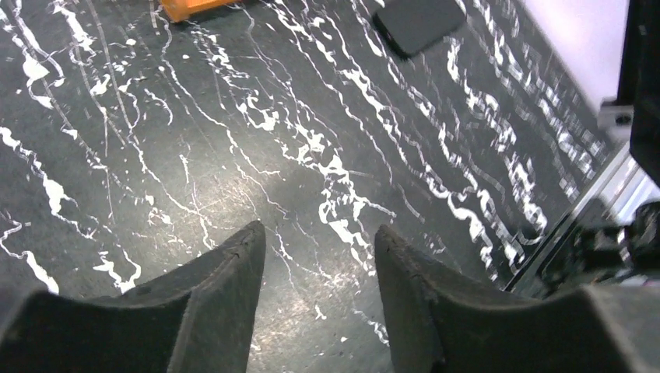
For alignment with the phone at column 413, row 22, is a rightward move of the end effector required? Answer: Yes.
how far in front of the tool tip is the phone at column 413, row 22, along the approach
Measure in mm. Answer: 378
